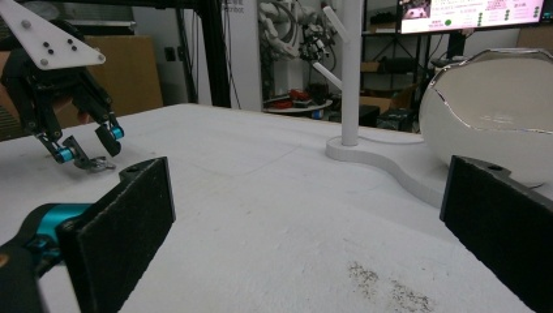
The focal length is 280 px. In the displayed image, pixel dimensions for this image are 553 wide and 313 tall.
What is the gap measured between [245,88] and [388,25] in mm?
1567

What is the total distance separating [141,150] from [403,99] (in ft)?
8.153

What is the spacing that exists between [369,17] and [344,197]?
323.7 cm

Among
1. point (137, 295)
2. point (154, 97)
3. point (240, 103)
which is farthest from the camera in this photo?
point (240, 103)

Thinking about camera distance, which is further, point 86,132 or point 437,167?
point 86,132

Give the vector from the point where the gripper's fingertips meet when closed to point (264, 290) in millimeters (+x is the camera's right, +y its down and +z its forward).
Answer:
(-16, 70, 55)

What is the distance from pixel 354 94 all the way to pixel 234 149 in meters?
0.177

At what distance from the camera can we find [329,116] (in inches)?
119.52

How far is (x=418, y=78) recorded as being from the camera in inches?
105.46

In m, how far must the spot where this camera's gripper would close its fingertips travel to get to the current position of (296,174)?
0.202

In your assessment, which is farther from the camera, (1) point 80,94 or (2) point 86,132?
(2) point 86,132

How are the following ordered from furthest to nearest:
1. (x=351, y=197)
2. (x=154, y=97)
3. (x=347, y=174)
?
(x=154, y=97), (x=347, y=174), (x=351, y=197)

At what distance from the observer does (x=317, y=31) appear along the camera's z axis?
3.136 meters

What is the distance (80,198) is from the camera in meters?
0.288

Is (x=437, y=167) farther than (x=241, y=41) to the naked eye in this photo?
No

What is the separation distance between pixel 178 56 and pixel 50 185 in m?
2.226

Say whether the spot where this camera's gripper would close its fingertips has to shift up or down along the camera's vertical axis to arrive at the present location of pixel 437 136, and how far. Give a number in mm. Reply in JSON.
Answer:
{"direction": "up", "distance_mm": 27}

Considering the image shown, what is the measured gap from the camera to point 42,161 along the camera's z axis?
40.2cm

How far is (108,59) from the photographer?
1.819 m

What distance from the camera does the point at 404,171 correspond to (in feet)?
0.892

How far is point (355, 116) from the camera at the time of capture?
1.116ft

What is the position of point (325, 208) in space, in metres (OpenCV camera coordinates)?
(0.043, 0.044, 0.244)

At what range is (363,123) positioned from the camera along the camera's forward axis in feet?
5.670

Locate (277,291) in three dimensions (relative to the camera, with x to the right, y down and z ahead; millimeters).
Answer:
(1, 79, 166)

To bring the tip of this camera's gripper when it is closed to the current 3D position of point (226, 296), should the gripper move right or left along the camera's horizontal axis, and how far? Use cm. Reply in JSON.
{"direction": "left", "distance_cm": 3.8}

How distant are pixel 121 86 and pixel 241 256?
6.785 ft

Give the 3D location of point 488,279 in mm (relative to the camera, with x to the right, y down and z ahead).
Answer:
(123, 71, 162)
